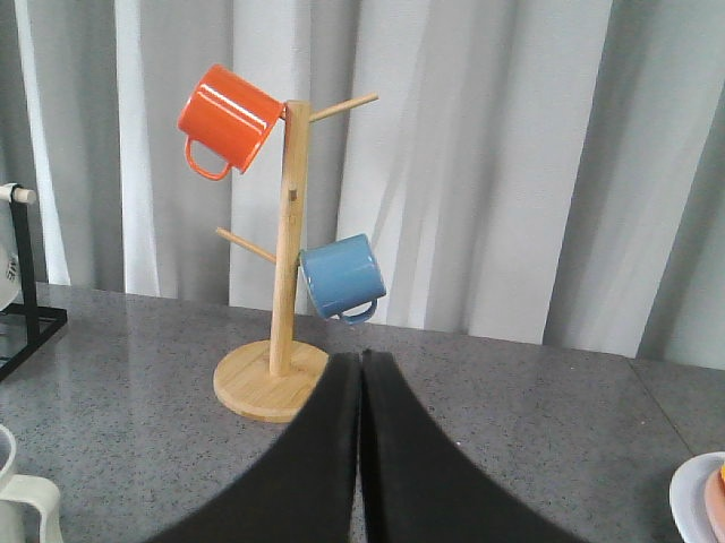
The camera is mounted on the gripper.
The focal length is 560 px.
The z-distance from the camera to the point at (698, 468) is 483mm.
The point at (519, 96) lies at roughly 610mm from the camera.
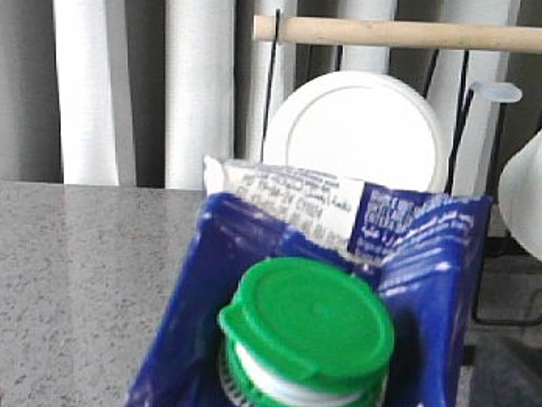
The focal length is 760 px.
The z-distance from the camera to the point at (167, 332) is 137mm.
The point at (147, 61) lies at roughly 599mm from the camera.
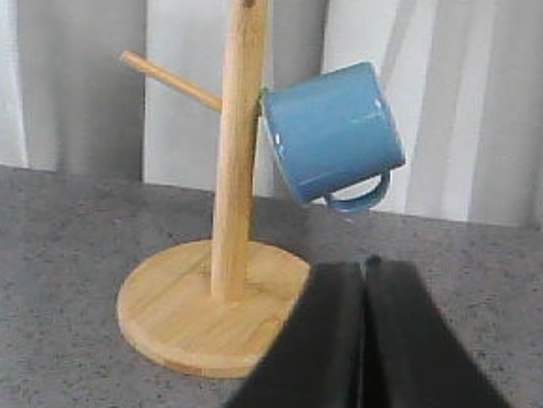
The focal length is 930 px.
The z-distance from the camera to the point at (270, 216) is 711mm.
The point at (2, 197) lies at roughly 710mm from the camera.
